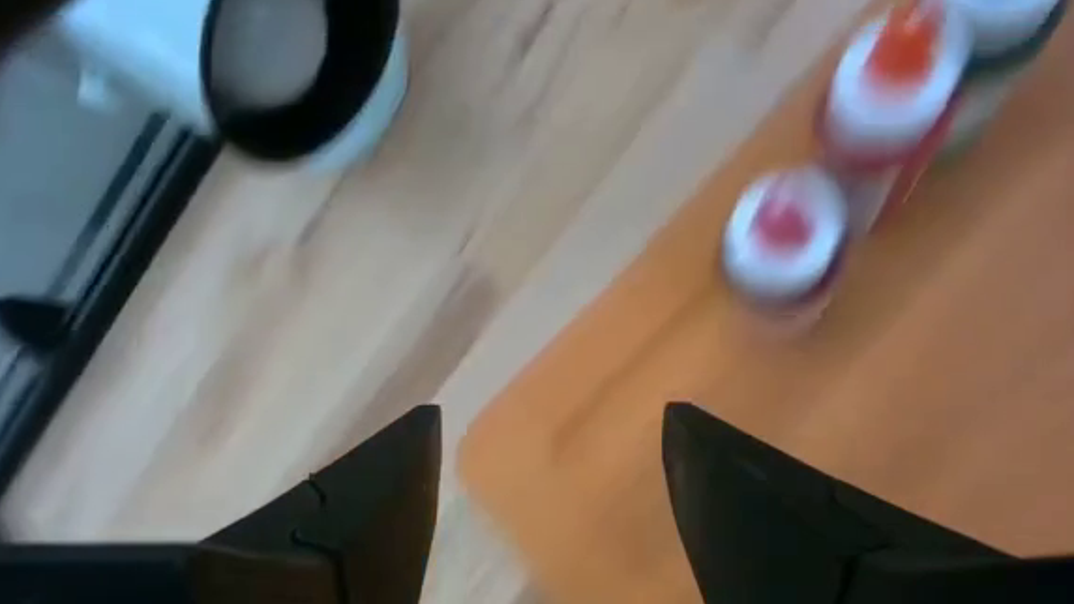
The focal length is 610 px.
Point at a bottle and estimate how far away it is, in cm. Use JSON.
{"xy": [786, 235], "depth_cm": 15.3}
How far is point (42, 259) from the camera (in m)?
0.43
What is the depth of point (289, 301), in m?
0.35
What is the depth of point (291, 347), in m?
0.34
